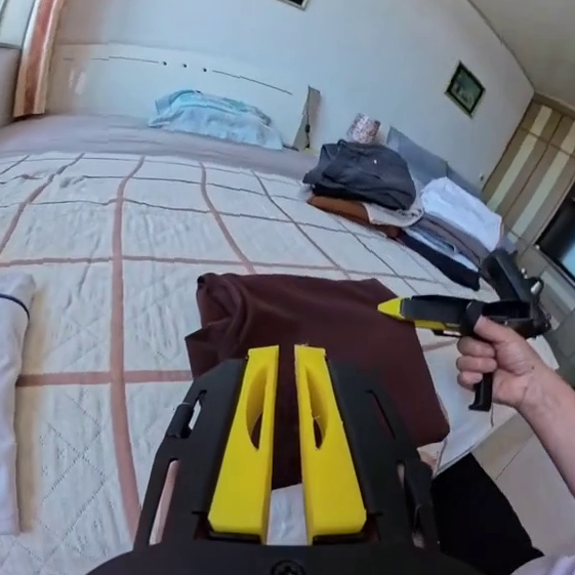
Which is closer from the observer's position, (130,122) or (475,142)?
(130,122)

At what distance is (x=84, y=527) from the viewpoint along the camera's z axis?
12.3cm

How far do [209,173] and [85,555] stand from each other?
965 mm

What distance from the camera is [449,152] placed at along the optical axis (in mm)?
3117

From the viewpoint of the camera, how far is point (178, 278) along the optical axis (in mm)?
388

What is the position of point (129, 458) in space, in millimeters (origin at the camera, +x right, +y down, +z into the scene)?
(-126, 129, 178)

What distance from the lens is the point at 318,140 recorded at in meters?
2.577

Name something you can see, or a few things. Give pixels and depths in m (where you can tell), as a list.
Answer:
- quilted bedspread (88, 232): 0.416 m
- brown short sleeve (333, 334)

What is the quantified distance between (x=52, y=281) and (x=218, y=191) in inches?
21.10

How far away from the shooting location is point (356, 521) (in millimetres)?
51

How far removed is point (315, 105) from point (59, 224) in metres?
2.585

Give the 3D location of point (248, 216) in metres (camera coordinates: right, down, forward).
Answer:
(-0.089, -0.167, 0.668)

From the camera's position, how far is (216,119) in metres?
1.729

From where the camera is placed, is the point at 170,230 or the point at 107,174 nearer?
the point at 170,230

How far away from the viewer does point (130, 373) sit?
0.782 feet

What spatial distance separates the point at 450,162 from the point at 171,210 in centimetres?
377.9

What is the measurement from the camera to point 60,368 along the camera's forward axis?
212mm

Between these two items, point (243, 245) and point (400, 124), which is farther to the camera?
point (400, 124)
